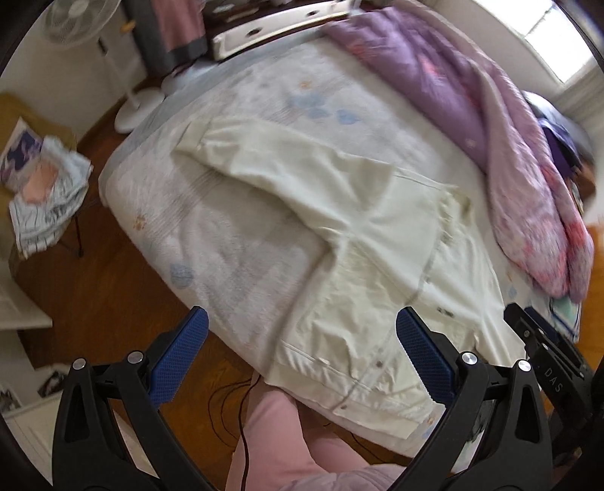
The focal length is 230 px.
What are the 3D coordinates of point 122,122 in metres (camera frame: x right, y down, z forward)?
(-1.080, -0.722, 0.932)

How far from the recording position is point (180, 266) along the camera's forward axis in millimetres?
449

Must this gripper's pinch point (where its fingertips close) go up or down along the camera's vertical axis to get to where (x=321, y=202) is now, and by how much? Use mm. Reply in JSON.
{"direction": "up", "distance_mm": 124}

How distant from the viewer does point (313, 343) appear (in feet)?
1.474

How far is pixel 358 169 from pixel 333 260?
234mm

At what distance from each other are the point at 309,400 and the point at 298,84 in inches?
33.08

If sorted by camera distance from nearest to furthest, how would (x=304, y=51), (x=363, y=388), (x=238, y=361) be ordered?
(x=363, y=388)
(x=304, y=51)
(x=238, y=361)

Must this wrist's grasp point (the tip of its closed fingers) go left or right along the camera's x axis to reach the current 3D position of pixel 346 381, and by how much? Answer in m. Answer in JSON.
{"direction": "right", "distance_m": 0.097}

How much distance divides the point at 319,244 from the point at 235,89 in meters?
0.494

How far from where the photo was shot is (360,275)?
0.495 m

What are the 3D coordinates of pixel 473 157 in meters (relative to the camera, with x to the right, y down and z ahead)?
(0.601, -0.302, 0.610)

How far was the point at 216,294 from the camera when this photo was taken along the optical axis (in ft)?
1.485

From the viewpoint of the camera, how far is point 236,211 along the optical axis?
1.597 ft

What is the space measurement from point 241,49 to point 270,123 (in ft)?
3.784

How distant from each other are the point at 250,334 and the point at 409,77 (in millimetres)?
898

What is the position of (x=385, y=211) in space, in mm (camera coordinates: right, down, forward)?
(198, -77, 528)

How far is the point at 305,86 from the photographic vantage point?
22.57 inches

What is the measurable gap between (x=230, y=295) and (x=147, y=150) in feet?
1.432

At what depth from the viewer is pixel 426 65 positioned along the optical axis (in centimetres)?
57.7

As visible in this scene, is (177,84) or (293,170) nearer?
(293,170)

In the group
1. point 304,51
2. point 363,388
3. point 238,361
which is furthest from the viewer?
point 238,361

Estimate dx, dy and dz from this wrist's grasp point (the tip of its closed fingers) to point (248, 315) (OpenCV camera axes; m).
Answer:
(-0.112, 0.115, 0.324)

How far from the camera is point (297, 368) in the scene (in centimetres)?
43.2

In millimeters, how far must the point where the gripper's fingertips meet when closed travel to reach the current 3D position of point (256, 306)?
357

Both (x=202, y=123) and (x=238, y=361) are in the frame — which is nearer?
(x=202, y=123)

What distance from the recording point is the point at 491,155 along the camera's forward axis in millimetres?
555

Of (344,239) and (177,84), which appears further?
(177,84)
